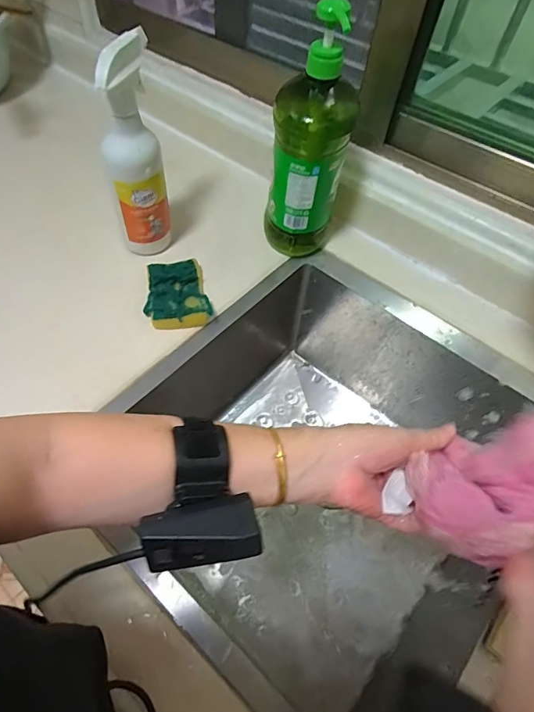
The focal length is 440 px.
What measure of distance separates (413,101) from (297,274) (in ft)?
0.859

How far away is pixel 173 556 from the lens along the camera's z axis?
0.825 ft

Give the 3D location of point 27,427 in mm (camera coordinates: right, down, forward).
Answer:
(-145, 44, 253)

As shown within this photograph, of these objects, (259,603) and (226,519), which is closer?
(226,519)

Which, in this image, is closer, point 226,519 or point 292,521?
point 226,519

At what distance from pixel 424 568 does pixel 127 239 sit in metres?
0.568

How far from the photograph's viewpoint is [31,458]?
243 mm

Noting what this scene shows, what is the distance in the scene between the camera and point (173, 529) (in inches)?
9.89

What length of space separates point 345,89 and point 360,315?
270mm

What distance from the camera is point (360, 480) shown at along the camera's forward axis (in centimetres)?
31.8

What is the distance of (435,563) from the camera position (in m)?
0.558

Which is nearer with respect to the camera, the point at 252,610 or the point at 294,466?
the point at 294,466

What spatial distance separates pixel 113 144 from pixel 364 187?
327 millimetres

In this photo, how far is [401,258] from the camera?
0.611 meters

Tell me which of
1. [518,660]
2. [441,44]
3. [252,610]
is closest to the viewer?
[518,660]

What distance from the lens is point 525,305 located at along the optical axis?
56.4 cm

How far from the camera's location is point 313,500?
314mm

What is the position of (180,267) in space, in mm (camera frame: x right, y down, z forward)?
(-112, -113, 554)

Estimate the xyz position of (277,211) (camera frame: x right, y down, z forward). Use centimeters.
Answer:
(1.2, -18.5, 56.5)

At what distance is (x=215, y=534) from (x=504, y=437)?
207mm

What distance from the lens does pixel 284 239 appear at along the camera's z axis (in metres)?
0.609

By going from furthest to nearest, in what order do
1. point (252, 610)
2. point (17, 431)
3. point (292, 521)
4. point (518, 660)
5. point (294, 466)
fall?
point (292, 521) → point (252, 610) → point (294, 466) → point (17, 431) → point (518, 660)

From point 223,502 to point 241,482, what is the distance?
2.5cm
